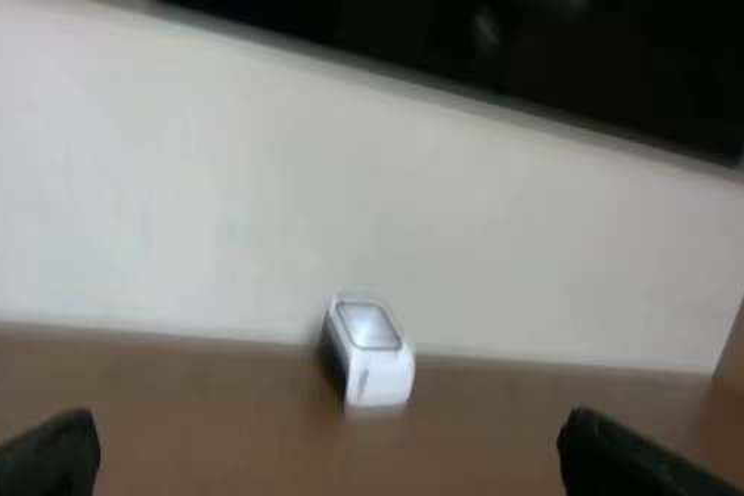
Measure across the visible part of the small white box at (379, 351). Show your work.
Real size ≈ 9.7 cm
Opposite edges: (332, 351), (414, 351)
Apparent size = 414 - 332 = 82 px
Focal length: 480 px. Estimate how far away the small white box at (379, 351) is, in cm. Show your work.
Depth = focal length × real size / apparent size = 480 × 9.7 / 82 = 56.8 cm
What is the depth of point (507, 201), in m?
0.693
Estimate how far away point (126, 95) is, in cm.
53.5
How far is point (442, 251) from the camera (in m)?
0.690
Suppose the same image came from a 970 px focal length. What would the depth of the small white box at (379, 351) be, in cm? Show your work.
Depth = focal length × real size / apparent size = 970 × 9.7 / 82 = 114.7 cm
